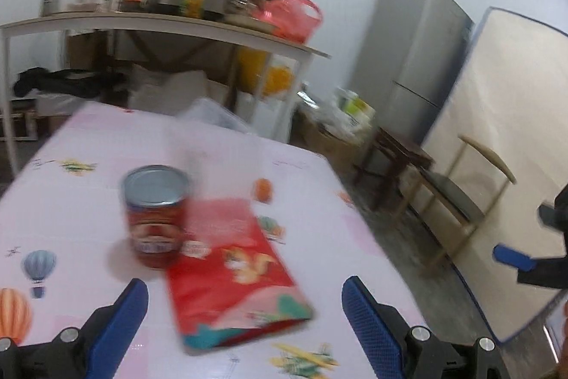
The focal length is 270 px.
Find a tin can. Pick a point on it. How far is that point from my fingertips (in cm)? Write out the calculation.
Where the fingertips would meet: at (245, 279), depth: about 13.1 cm
Tin can: at (154, 216), depth: about 21.6 cm
Forward = object depth - fingertip depth = 21.6 - 13.1 = 8.5 cm
Right of the fingertips: about -7.7 cm
Down from the fingertips: about -3.0 cm
Distance = sqrt(forward^2 + right^2 + down^2) = sqrt(8.5^2 + (-7.7)^2 + (-3.0)^2) = 11.9 cm
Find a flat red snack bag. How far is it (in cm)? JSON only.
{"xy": [240, 272], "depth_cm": 29.3}
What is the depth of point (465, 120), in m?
1.247
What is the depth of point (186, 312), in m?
0.236
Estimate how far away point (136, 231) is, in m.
0.226
